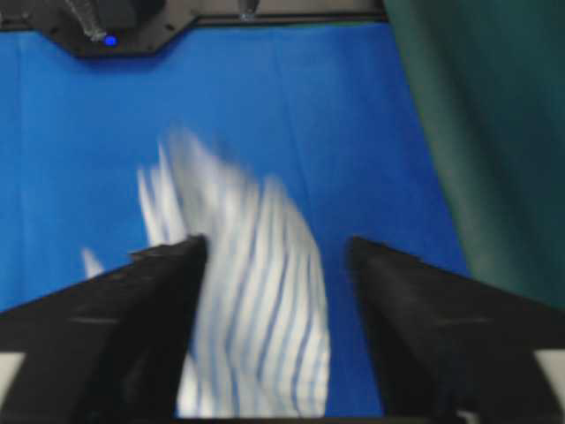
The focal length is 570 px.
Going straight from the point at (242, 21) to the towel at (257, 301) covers 303 millimetres.
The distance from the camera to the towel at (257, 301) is 501 millimetres.
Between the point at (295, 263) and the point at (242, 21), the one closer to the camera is the point at (295, 263).
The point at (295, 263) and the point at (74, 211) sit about 204 millimetres from each other.
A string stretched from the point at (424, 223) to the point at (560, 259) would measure 130 millimetres.
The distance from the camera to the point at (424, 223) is 559 millimetres.
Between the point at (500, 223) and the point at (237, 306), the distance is 246 millimetres.
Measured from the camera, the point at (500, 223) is 515 millimetres away.
